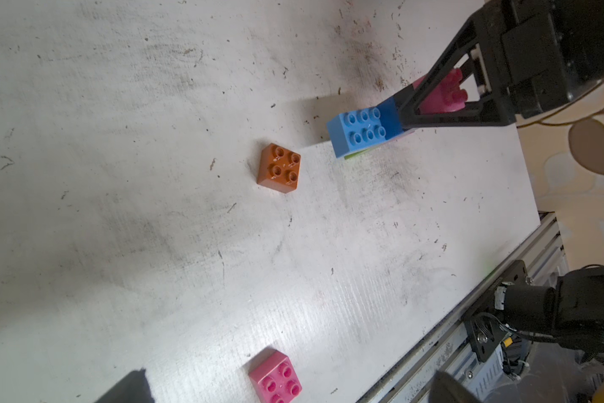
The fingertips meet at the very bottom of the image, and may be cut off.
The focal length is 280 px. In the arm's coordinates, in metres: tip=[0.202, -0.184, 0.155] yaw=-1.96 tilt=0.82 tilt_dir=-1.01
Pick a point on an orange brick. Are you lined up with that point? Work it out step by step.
Orange brick: at (278, 174)
Spot straight below the gripper: (190, 326)
Error right in the picture ≈ 0.061 m
Error up in the picture ≈ 0.116 m
Picture right, in the arm's axes = (cos(yaw), sin(yaw)) = (cos(-1.96), sin(-1.96)) = (-0.379, -0.925)
Picture up, in the arm's axes = (-sin(yaw), cos(yaw)) = (0.925, -0.379)
Move = error right × picture right + error up × picture up = 0.061 × (-0.379, -0.925) + 0.116 × (0.925, -0.379) = (0.084, -0.100) m
Target = tip + move = (0.202, -0.184) + (0.084, -0.100) = (0.286, -0.284) m
Length of the move = √(0.084² + (-0.100)²) = 0.131 m
Lined up (within 0.02 m)? 0.131 ≥ 0.02, so no
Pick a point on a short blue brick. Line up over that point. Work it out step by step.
Short blue brick: at (356, 130)
Spot straight below the gripper: (190, 326)
Error right in the picture ≈ 0.118 m
Error up in the picture ≈ 0.153 m
Picture right, in the arm's axes = (cos(yaw), sin(yaw)) = (cos(-1.96), sin(-1.96)) = (-0.379, -0.925)
Picture up, in the arm's axes = (-sin(yaw), cos(yaw)) = (0.925, -0.379)
Move = error right × picture right + error up × picture up = 0.118 × (-0.379, -0.925) + 0.153 × (0.925, -0.379) = (0.097, -0.167) m
Target = tip + move = (0.202, -0.184) + (0.097, -0.167) = (0.299, -0.351) m
Length of the move = √(0.097² + (-0.167)²) = 0.193 m
Lined up before moving (within 0.02 m)? 0.193 ≥ 0.02, so no
